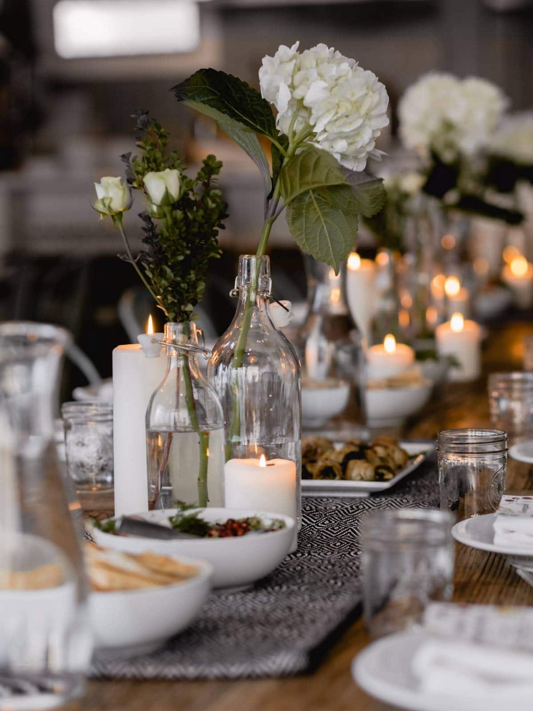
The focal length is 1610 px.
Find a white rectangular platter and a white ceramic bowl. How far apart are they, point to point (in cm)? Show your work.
White rectangular platter: at (368, 487), depth ≈ 183.4 cm
White ceramic bowl: at (217, 551), depth ≈ 139.7 cm
Gap across the image ≈ 15.9 cm
Depth gap = 183.4 − 139.7 = 43.7 cm
Total distance = √(gap across the image² + depth gap²) = √(15.9² + 43.7²) = 46.5 cm
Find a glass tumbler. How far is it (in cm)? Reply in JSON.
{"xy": [405, 565], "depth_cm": 131.1}
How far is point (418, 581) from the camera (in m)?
1.31
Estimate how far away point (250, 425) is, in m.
1.62
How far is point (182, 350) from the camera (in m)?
1.56
